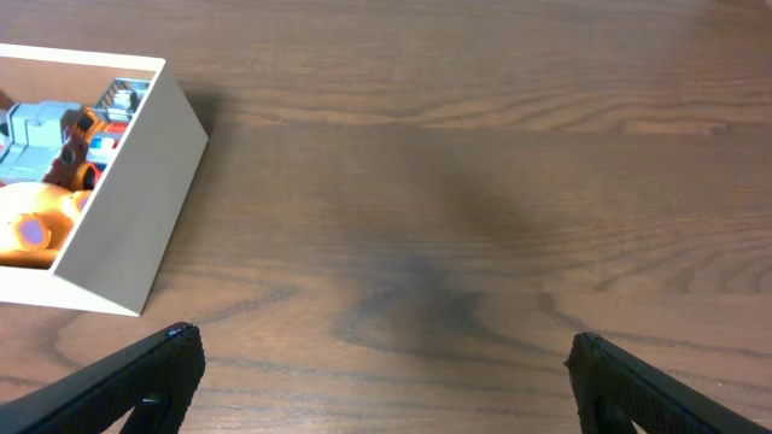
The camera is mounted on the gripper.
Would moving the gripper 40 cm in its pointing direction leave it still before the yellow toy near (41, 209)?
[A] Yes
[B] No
B
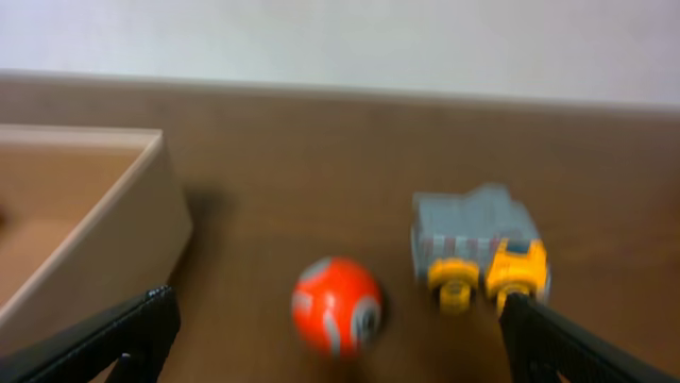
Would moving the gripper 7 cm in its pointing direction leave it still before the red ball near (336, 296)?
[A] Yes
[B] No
A
